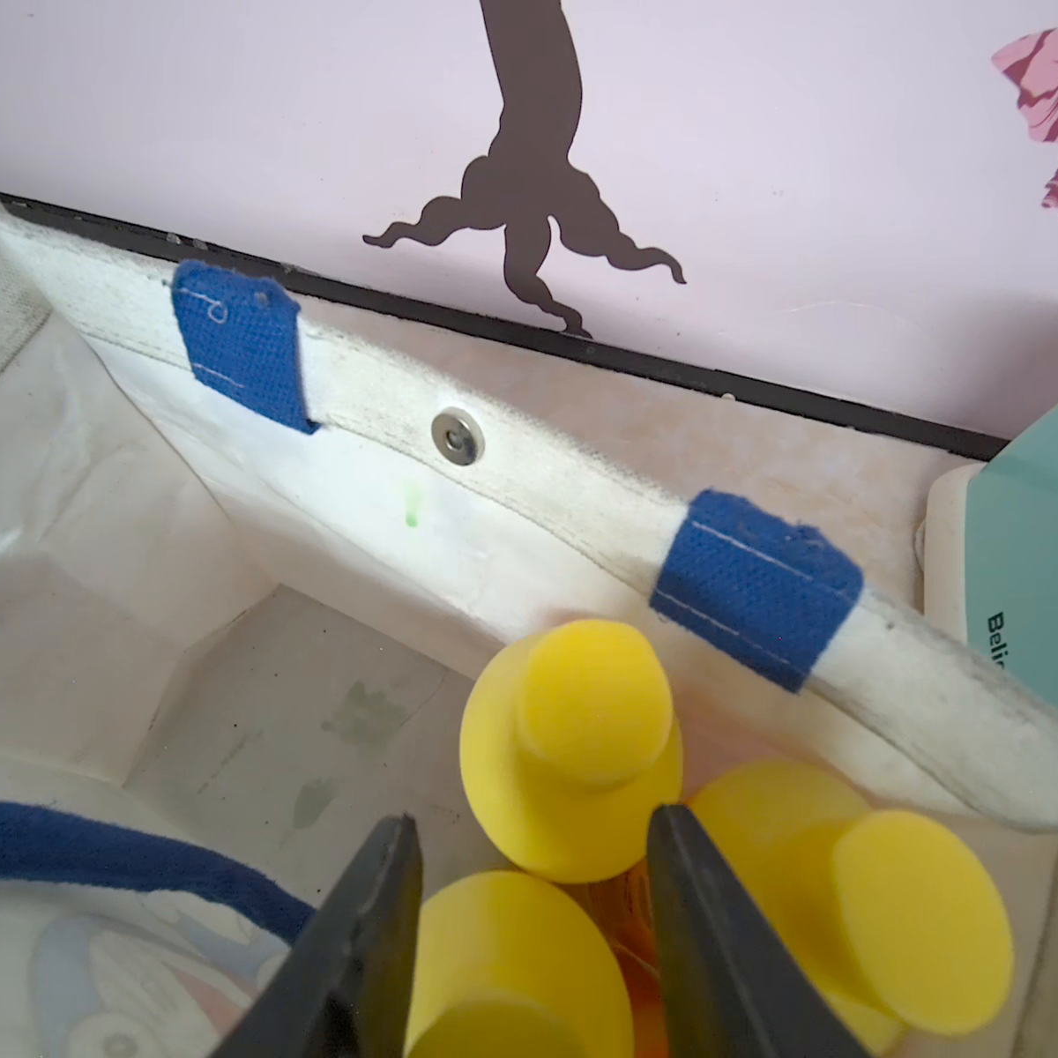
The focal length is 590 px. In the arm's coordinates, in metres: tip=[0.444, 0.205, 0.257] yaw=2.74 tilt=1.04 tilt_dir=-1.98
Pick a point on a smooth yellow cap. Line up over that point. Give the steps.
Smooth yellow cap: at (570, 755)
Going straight down, the gripper lands at: (534, 865)
Gap right in the picture ≈ 0.005 m
Gap up in the picture ≈ 0.013 m
Picture right, in the arm's axes = (cos(yaw), sin(yaw)) = (cos(2.74), sin(2.74)) = (-0.920, 0.391)
Picture up, in the arm's axes = (-sin(yaw), cos(yaw)) = (-0.391, -0.920)
Move = gap right × picture right + gap up × picture up = 0.005 × (-0.920, 0.391) + 0.013 × (-0.391, -0.920) = (-0.010, -0.010) m
New position = tip + move = (0.444, 0.205) + (-0.010, -0.010) = (0.434, 0.195) m
Length of the move = √((-0.010)² + (-0.010)²) = 0.014 m
Lined up already (within 0.02 m)? 0.014 < 0.02, so yes
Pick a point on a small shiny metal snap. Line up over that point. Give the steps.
Small shiny metal snap: at (459, 438)
Going straight down, the gripper lands at: (534, 865)
Gap right in the picture ≈ -0.021 m
Gap up in the picture ≈ 0.088 m
Picture right, in the arm's axes = (cos(yaw), sin(yaw)) = (cos(2.74), sin(2.74)) = (-0.920, 0.391)
Picture up, in the arm's axes = (-sin(yaw), cos(yaw)) = (-0.391, -0.920)
Move = gap right × picture right + gap up × picture up = -0.021 × (-0.920, 0.391) + 0.088 × (-0.391, -0.920) = (-0.015, -0.089) m
New position = tip + move = (0.444, 0.205) + (-0.015, -0.089) = (0.429, 0.116) m
Length of the move = √((-0.015)² + (-0.089)²) = 0.090 m
Lined up already (within 0.02 m)? 0.090 ≥ 0.02, so no
